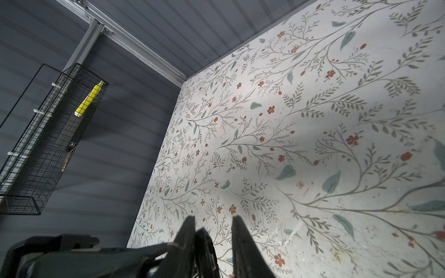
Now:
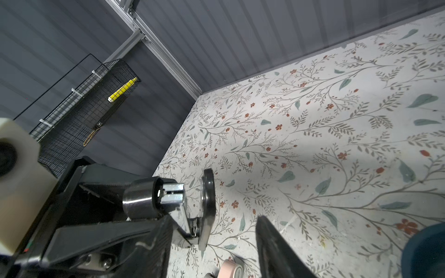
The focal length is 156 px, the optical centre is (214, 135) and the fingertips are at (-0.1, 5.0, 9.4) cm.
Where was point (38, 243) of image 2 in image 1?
out of view
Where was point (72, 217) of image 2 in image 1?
out of view
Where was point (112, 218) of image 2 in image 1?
out of view
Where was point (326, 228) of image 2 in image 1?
[340, 237]
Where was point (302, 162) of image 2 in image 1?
[302, 152]
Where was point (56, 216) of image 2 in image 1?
out of view
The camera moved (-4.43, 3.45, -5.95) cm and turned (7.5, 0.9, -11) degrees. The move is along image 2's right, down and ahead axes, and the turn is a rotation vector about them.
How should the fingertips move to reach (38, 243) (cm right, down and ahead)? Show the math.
Match in image 1: out of view, so can't triangulate
Depth ≈ 10.4 cm
Right of the camera ≈ -11.7 cm
Down from the camera ≈ 6.8 cm
From the fingertips = (right, down, depth) - fingertips = (-11.7, 6.8, 10.4) - (-0.1, 5.0, 9.4) = (-11.6, 1.8, 1.0) cm
Would closing now pinch that exact spot? no
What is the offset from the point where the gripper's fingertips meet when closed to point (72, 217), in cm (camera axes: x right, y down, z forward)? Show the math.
Match in image 1: out of view, so can't triangulate
Depth ≈ 12.3 cm
Right of the camera ≈ -11.2 cm
Down from the camera ≈ 6.1 cm
From the fingertips = (right, down, depth) - fingertips = (-11.2, 6.1, 12.3) - (-0.1, 5.0, 9.4) = (-11.1, 1.1, 2.9) cm
Would closing now pinch that exact spot? no
